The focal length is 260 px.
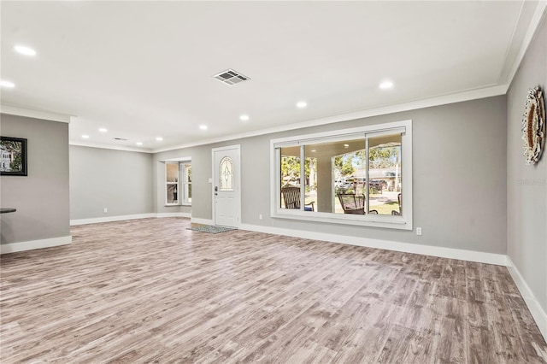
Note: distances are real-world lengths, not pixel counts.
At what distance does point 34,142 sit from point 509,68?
23.7 feet

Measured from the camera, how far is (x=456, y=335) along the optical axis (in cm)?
193

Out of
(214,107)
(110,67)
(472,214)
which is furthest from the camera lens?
(214,107)

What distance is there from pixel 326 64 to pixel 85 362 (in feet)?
10.7

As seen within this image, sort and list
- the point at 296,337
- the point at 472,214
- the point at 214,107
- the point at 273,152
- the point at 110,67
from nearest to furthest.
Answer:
1. the point at 296,337
2. the point at 110,67
3. the point at 472,214
4. the point at 214,107
5. the point at 273,152

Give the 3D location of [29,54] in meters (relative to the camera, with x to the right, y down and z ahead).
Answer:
(-2.46, -1.29, 2.65)

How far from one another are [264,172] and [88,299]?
13.7 feet

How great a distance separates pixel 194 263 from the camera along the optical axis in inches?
146

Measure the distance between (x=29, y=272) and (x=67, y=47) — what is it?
2.86m

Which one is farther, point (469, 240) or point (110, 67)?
point (469, 240)

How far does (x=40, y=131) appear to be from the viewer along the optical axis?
187 inches

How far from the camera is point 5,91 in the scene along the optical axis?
3734mm

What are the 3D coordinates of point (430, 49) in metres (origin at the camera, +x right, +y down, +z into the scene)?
(1.56, -1.32, 2.60)

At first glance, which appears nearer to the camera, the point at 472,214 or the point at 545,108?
the point at 545,108

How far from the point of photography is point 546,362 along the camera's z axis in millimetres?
1640

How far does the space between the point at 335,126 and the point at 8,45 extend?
4.55 meters

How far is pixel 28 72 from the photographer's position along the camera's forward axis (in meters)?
3.08

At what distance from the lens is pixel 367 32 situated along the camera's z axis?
7.60ft

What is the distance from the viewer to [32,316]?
2.21 meters

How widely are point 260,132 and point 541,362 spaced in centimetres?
549

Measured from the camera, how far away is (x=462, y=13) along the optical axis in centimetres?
206

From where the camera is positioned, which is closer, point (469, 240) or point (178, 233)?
point (469, 240)

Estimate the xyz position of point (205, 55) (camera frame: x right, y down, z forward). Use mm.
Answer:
(-696, -1300, 2684)
